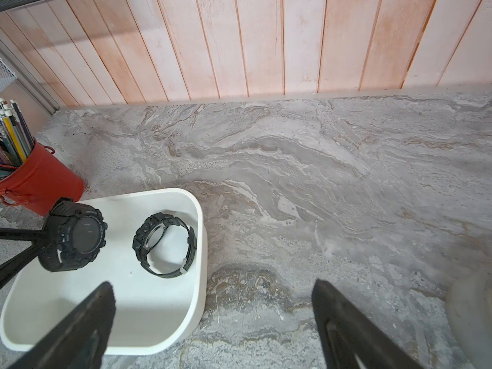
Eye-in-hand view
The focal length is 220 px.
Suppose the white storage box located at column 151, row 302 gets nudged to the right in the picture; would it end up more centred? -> Yes.
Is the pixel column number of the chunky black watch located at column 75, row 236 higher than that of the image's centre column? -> No.
